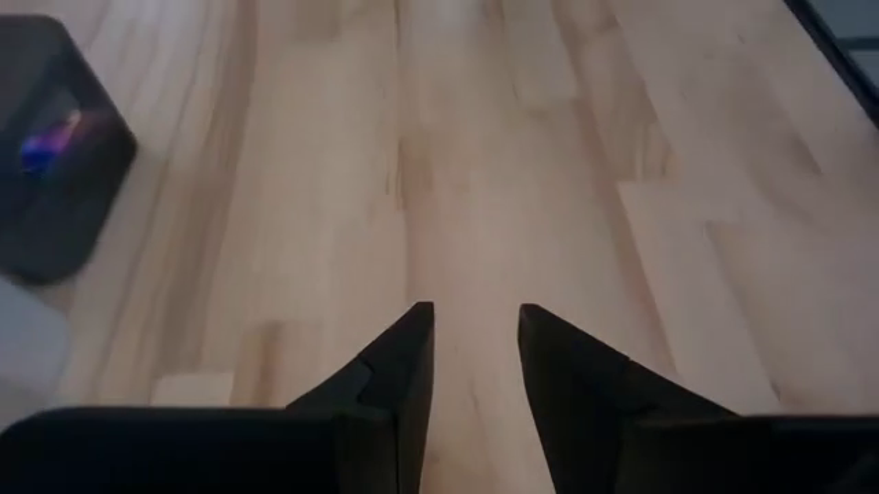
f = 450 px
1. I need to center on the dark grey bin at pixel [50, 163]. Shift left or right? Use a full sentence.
With respect to the fingers, the dark grey bin at pixel [50, 163] is located on the left.
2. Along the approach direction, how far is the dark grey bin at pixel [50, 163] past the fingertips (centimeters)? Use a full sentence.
The dark grey bin at pixel [50, 163] lies ahead of the gripper tips, along the gripper axis, by 13.8 centimeters.
